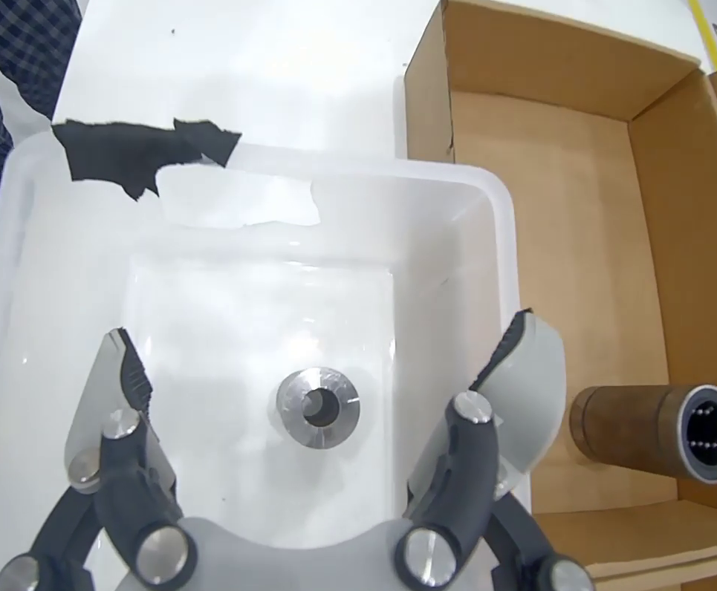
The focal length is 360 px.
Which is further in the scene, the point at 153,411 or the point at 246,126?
the point at 246,126

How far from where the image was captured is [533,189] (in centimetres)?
28.1

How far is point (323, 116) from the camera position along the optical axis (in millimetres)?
257

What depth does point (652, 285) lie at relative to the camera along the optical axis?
288 millimetres

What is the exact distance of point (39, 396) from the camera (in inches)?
5.41

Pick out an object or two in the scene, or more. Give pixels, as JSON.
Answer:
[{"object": "clear plastic bin", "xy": [266, 191]}, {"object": "silver metal ring", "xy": [316, 408]}]

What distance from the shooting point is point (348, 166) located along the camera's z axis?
0.472 ft

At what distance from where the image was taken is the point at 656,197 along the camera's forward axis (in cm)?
29.6

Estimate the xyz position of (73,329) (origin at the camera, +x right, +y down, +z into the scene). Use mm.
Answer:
(-153, 18, 169)

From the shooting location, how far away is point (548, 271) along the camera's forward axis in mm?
268

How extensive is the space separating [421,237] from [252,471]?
16.4cm

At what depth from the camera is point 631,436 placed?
0.682 feet

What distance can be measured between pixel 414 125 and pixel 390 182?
0.411ft

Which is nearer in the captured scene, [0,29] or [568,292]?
[568,292]

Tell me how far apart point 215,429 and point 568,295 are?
255mm

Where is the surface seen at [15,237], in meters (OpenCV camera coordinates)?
(-0.126, -0.022, 0.113)

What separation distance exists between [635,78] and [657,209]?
99mm
